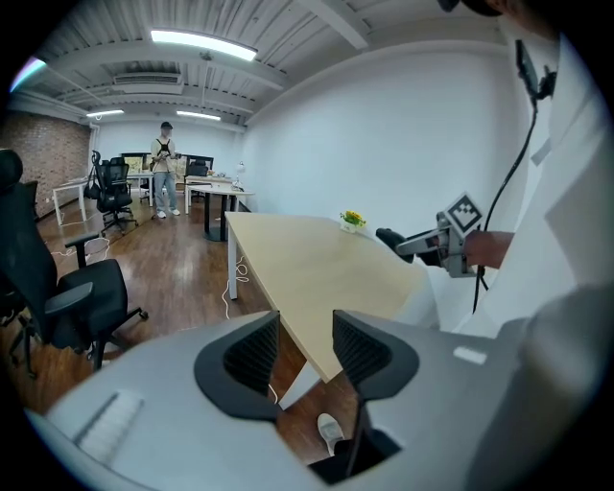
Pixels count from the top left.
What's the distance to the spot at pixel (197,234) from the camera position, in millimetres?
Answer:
1884
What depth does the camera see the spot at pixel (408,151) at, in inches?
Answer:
32.1
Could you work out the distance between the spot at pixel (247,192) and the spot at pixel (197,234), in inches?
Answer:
40.0
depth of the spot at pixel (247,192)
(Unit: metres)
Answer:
1.849
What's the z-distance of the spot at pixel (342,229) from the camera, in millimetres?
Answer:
1154
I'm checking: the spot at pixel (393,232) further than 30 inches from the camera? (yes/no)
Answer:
No.
